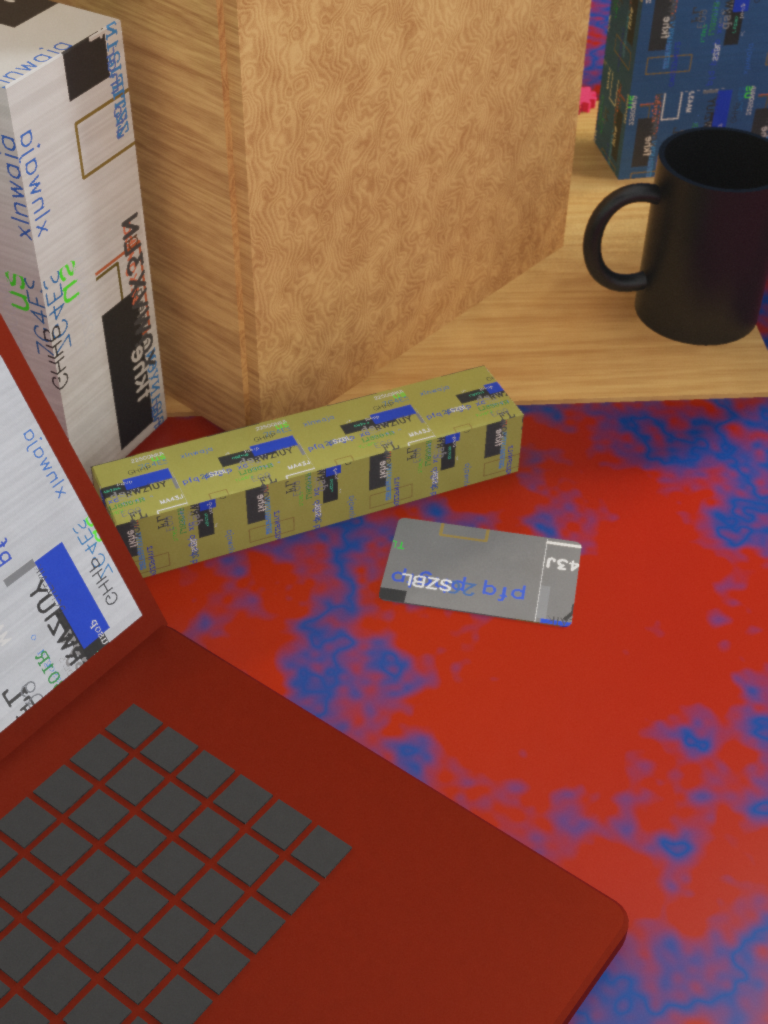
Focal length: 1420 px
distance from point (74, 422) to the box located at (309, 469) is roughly 4.3 inches
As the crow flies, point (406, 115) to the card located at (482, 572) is 8.5 inches.
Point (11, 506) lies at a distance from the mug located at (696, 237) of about 14.9 inches.
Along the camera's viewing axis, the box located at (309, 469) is 25.1 inches out.
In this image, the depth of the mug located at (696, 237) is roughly 28.6 inches.
